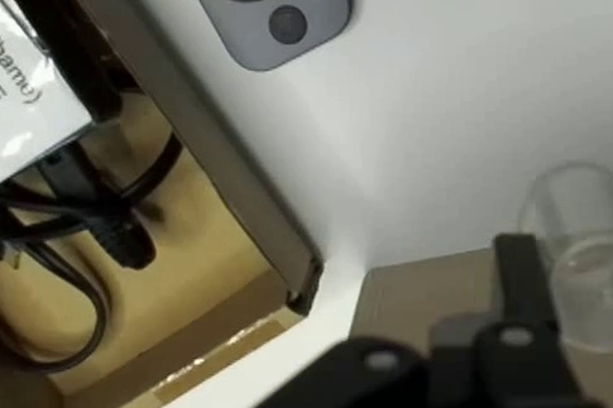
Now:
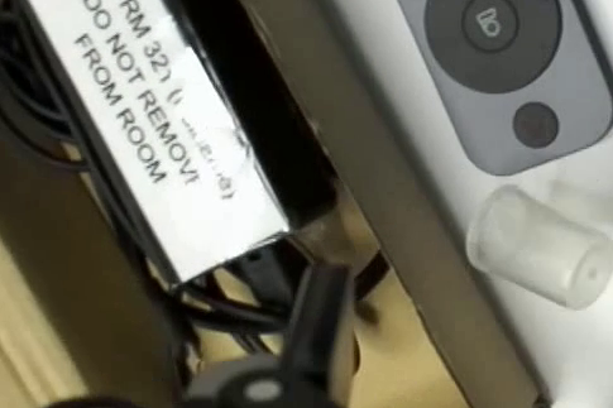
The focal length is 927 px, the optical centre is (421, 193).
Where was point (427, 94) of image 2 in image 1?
[191, 6]
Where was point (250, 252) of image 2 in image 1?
[52, 153]
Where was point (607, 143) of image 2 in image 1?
[345, 35]
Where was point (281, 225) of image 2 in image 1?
[86, 121]
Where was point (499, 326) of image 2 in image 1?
[271, 202]
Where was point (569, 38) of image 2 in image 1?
out of view
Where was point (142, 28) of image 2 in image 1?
out of view
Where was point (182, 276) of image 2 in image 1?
out of view
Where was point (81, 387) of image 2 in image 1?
out of view
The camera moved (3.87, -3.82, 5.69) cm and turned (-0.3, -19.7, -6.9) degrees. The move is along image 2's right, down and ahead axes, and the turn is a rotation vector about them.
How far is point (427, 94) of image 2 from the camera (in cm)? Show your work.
In image 1: (191, 6)
Lens distortion: small
With the camera's turn undone = (191, 6) rotated by (0.3, 19.7, 6.9) degrees = (538, -2)
Parallax in x = 538 - 427 = 111 px
Pixels from centre = 538 - 421 = 117 px
Depth = (focal length * move right - pixels from centre * move ahead) / parallax = (927 * 3.87 - 117 * 5.69) / 111 = (3587.49 - 665.73) / 111 = 2921.76 / 111 = 26.3 cm
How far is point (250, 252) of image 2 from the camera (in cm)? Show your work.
In image 1: (52, 153)
Lens distortion: small
With the camera's turn undone = (52, 153) rotated by (0.3, 19.7, 6.9) degrees = (395, 129)
Parallax in x = 395 - 250 = 145 px
Pixels from centre = 395 - 421 = -26 px
Depth = (focal length * move right - pixels from centre * move ahead) / parallax = (927 * 3.87 - (-26) * 5.69) / 145 = (3587.49 - (-147.94)) / 145 = 3735.43 / 145 = 25.8 cm
